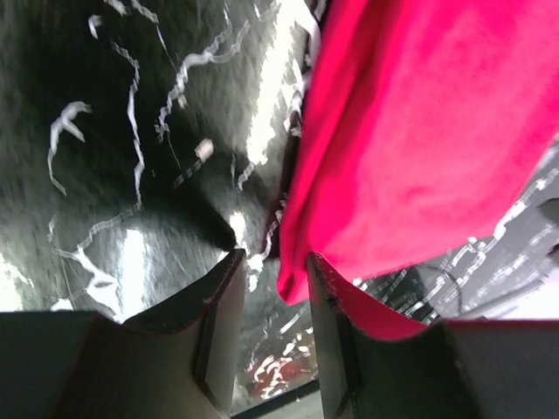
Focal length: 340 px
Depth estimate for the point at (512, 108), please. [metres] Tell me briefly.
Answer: The point at (512, 108) is at a depth of 0.153 metres.
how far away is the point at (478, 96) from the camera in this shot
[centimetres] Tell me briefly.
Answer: Measured from the camera, the point at (478, 96) is 13.9 centimetres away.
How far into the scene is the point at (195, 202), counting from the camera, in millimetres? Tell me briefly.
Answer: The point at (195, 202) appears at a camera distance of 123 millimetres.
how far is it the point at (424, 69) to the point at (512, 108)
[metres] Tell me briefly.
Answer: Between the point at (424, 69) and the point at (512, 108), the distance is 0.068 metres.
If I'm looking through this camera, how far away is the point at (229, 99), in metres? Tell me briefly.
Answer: The point at (229, 99) is at a depth of 0.104 metres.
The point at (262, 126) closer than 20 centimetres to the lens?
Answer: Yep.
